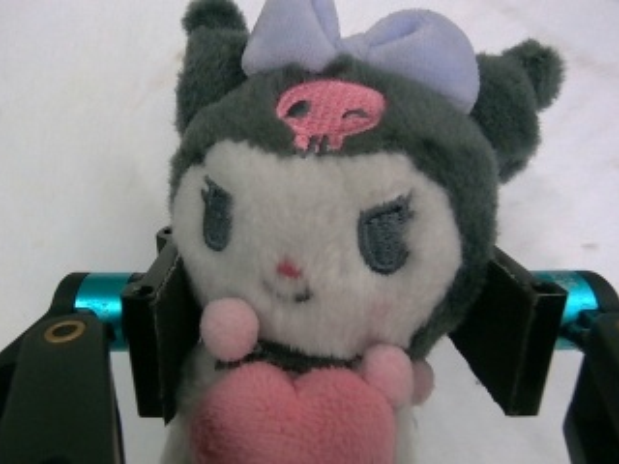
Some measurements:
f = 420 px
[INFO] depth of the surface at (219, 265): 2.7 inches
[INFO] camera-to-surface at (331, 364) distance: 2.6 inches
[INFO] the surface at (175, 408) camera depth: 2.8 inches
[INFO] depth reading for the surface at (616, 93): 6.8 inches
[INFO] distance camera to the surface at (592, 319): 2.7 inches
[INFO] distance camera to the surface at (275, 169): 2.5 inches
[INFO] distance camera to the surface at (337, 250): 2.5 inches
